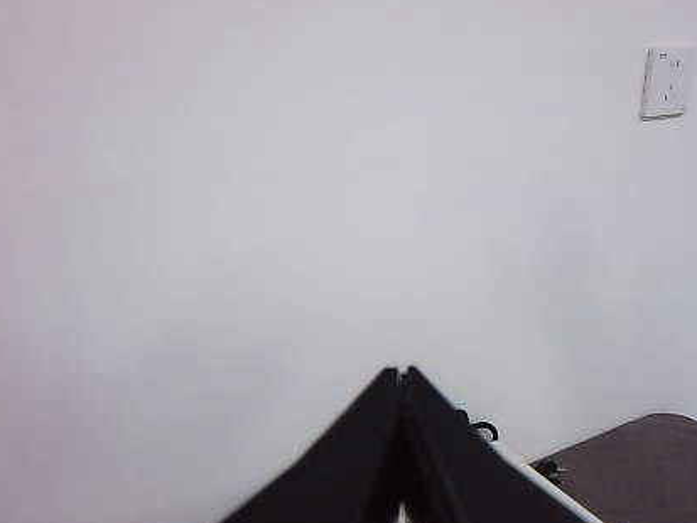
What's the distance to the spot at (284,228) from the camera position?
Answer:
76.9 cm.
Let me know the depth of the spot at (301,439).
Answer:
85.9 cm.
Which one is more in the foreground, the spot at (594,213) or the spot at (68,486)?
Answer:
The spot at (68,486).
Is the spot at (76,449) nearer to the point the photo was taken from than the spot at (692,253)?
Answer:
Yep.
How far is the spot at (198,269) from where the picture was taken?
Answer:
73.8 cm.
